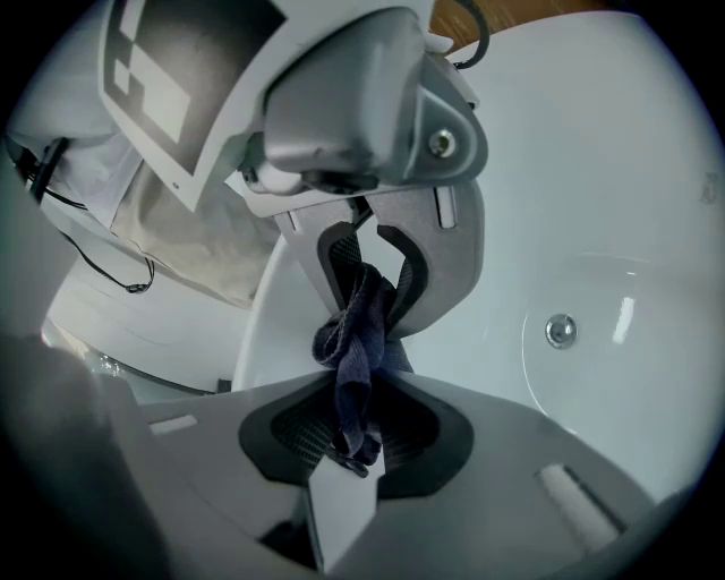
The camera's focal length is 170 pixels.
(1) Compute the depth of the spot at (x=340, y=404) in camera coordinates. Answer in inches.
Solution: 2.8 inches
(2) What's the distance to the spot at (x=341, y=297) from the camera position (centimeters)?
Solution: 12.7 centimeters
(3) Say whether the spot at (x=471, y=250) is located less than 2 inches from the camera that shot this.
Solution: No
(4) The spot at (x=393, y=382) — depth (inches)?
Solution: 2.8 inches
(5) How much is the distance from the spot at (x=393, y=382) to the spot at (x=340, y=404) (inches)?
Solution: 1.1 inches
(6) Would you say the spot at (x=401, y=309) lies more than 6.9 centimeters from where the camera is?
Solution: Yes
